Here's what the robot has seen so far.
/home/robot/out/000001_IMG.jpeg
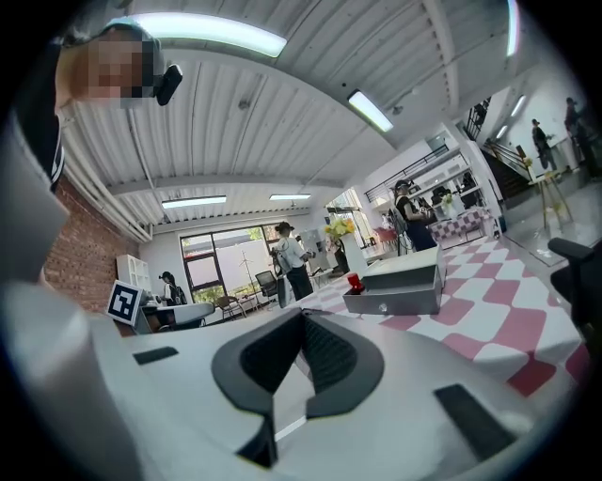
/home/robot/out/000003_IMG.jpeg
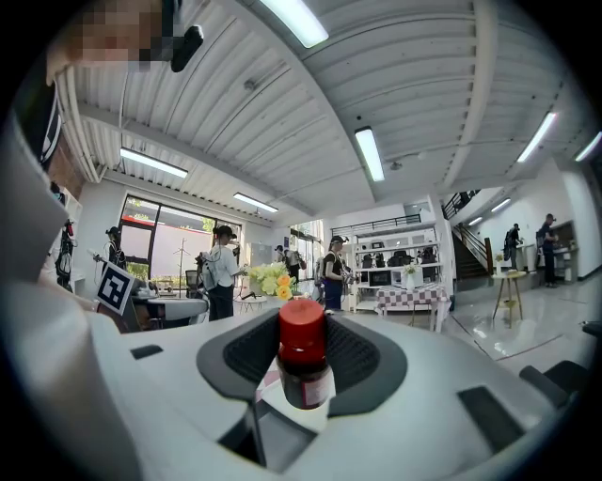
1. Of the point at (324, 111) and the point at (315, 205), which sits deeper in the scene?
The point at (315, 205).
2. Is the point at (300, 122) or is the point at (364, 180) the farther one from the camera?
The point at (364, 180).
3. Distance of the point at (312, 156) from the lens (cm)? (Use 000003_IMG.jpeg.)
225 cm.
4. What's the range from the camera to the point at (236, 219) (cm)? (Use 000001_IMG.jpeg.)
422 cm.
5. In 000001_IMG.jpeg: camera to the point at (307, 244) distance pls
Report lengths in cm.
495 cm.
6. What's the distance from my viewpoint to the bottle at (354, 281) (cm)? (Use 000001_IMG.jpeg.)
37 cm.
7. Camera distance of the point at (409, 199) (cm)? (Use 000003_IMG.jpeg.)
306 cm.
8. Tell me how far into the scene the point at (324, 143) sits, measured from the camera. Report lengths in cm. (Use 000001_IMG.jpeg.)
251 cm.
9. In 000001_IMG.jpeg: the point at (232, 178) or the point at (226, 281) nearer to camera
The point at (232, 178).
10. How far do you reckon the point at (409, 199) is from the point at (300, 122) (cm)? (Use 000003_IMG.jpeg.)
320 cm.
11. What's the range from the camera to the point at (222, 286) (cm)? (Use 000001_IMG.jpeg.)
377 cm.
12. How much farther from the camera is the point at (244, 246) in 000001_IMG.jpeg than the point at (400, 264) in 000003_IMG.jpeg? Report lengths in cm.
147 cm.
